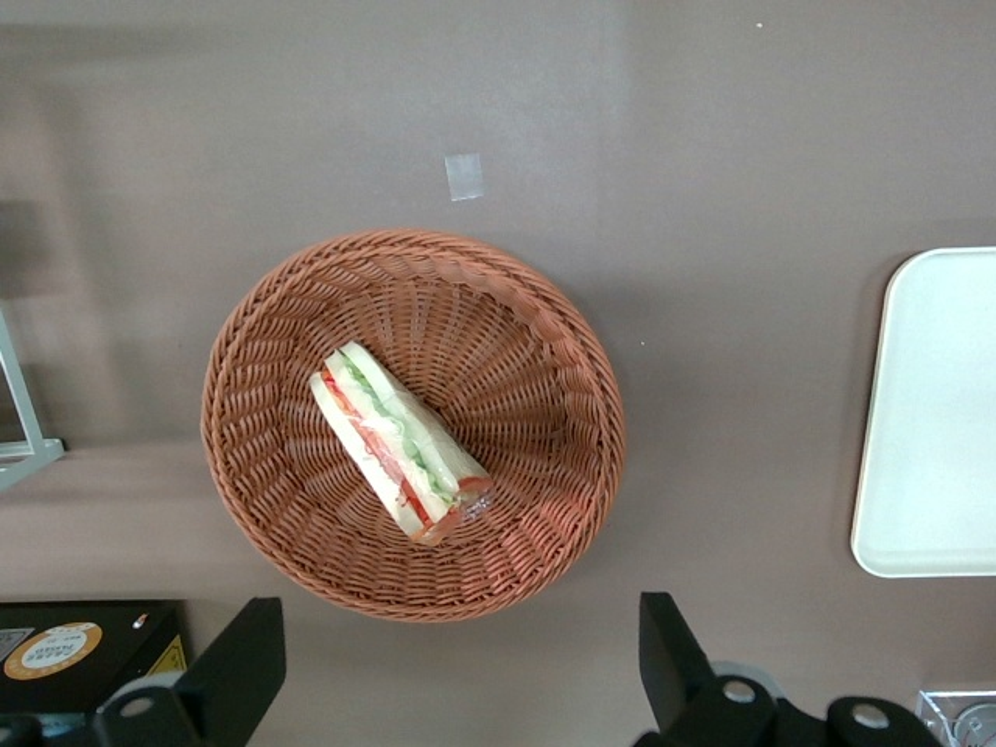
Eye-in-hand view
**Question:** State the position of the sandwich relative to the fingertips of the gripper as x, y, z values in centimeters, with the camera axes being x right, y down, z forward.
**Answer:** -5.1, -1.5, 21.3

